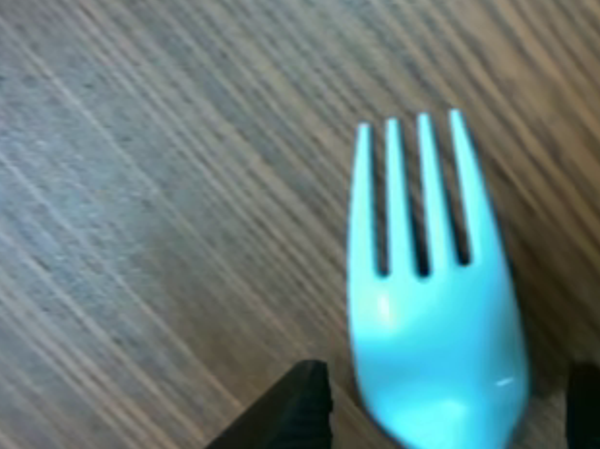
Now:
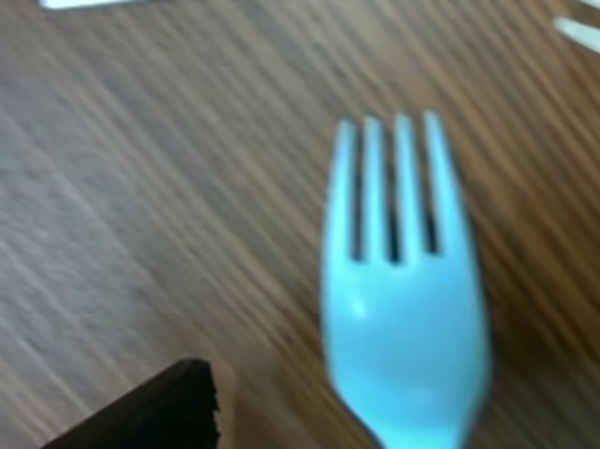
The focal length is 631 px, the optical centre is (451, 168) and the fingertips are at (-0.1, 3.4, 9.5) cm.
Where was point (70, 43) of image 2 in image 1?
out of view
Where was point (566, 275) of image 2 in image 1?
out of view
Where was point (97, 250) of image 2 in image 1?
[101, 160]
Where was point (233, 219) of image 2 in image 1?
[242, 123]
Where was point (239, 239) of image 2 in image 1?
[249, 144]
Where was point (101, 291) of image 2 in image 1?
[107, 204]
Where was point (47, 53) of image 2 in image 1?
out of view
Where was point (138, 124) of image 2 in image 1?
[139, 22]
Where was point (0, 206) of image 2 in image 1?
out of view
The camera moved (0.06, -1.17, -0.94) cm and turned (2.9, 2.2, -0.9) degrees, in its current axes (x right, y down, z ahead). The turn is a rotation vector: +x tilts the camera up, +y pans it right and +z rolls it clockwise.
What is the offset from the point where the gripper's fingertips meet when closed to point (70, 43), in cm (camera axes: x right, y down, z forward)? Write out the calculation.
Same point in image 1: out of view, so can't triangulate
Depth ≈ 11.0 cm
Right of the camera = (x − centre x) × depth ÷ focal length = (70 − 451) × 11.0 ÷ 631 = -6.6 cm
Down from the camera = (y − centre y) × depth ÷ focal length = (43 − 168) × 11.0 ÷ 631 = -2.2 cm
From the fingertips = (right, down, depth) − fingertips = (-6.6, -2.2, 11.0) − (-0.1, 3.4, 9.5) = (-6.5, -5.6, 1.5) cm
Is that point where the fingertips would close? no
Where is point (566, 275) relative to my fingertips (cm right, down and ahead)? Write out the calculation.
Same point in image 1: out of view, so can't triangulate
Depth ≈ 10.9 cm
Right of the camera = (x − centre x) × depth ÷ focal length = (566 − 451) × 10.9 ÷ 631 = 2.0 cm
Down from the camera = (y − centre y) × depth ÷ focal length = (275 − 168) × 10.9 ÷ 631 = 1.8 cm
From the fingertips = (right, down, depth) − fingertips = (2.0, 1.8, 10.9) − (-0.1, 3.4, 9.5) = (2.1, -1.6, 1.4) cm
Is that point where the fingertips would close? no
